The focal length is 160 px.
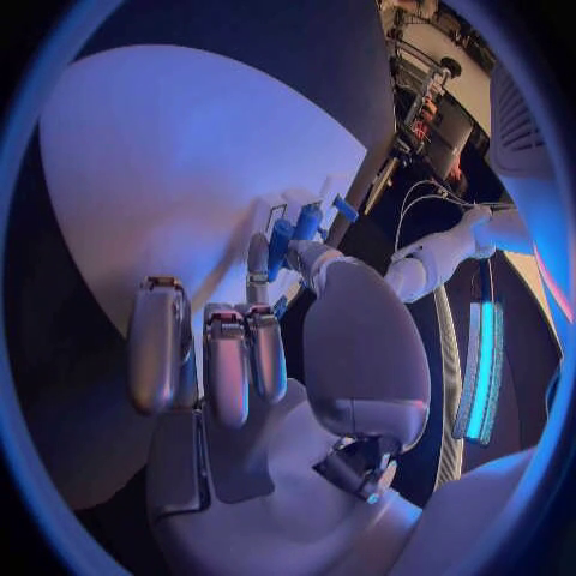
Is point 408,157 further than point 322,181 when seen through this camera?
Yes

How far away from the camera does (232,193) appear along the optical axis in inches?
3.48

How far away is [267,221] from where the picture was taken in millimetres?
115

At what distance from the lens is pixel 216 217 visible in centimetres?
9.0

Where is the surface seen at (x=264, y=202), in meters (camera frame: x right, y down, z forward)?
(-0.013, -0.050, 0.110)

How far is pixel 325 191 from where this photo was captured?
19.5cm

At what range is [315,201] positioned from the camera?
0.467 feet

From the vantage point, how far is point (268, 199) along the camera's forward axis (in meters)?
0.112

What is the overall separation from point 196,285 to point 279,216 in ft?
0.247

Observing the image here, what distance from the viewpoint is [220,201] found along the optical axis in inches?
3.34

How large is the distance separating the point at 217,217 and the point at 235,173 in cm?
2.4

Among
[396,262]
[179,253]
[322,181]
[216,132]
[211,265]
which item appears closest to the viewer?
[216,132]

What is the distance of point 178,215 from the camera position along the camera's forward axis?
0.222 ft

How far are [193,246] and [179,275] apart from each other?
1.8cm

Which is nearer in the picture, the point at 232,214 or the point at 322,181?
the point at 232,214

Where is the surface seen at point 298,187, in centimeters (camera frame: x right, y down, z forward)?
(1.4, -7.6, 14.1)

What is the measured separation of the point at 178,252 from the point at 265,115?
0.261 feet

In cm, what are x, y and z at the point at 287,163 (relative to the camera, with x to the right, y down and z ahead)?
(0.3, -7.6, 10.9)

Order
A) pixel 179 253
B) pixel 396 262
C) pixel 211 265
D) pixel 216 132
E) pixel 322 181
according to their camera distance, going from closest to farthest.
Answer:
pixel 216 132 < pixel 179 253 < pixel 211 265 < pixel 322 181 < pixel 396 262

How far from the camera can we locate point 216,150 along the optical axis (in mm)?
64

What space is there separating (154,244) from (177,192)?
0.024m

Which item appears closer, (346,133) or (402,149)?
(346,133)
